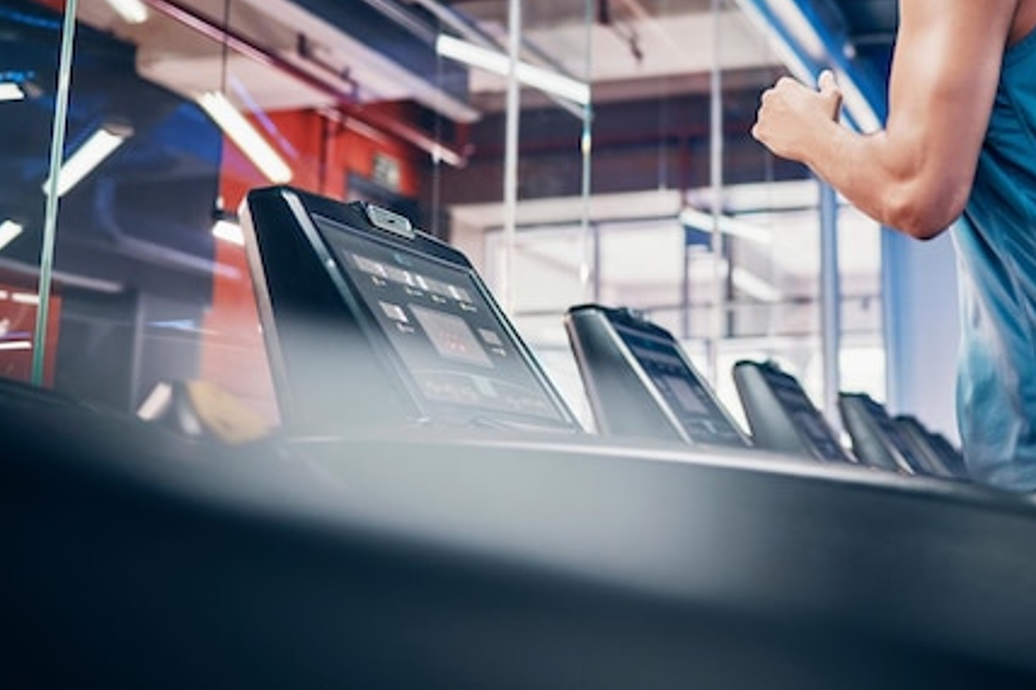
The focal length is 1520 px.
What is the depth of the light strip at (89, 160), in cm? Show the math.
Edges: (124, 125), (56, 194)
Real span ~ 31.0 cm
Span in pixels = sqrt((124 - 56)**2 + (194 - 125)**2) = 97 px
Depth = focal length * real span / span in pixels = 1520 * 31.0 / 97 = 485.8 cm
